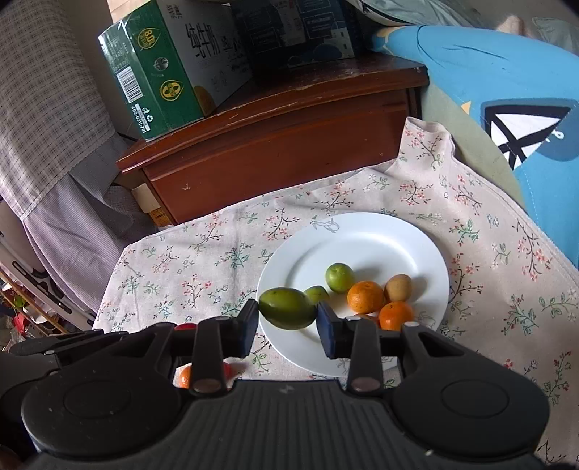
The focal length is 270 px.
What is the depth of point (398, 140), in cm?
37.0
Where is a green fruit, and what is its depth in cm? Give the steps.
Position in the image: (286, 307)
Opposite edges: (287, 287), (287, 329)
Size in the image = 329 − 287 = 42 px
Actual size ≈ 2.2 cm
Distance = focal length × actual size ÷ size in the image = 270 × 2.2 ÷ 42 = 14.1 cm
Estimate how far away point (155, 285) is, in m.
0.387
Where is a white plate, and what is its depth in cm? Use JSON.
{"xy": [380, 247], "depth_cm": 30.3}
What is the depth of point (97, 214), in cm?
52.9
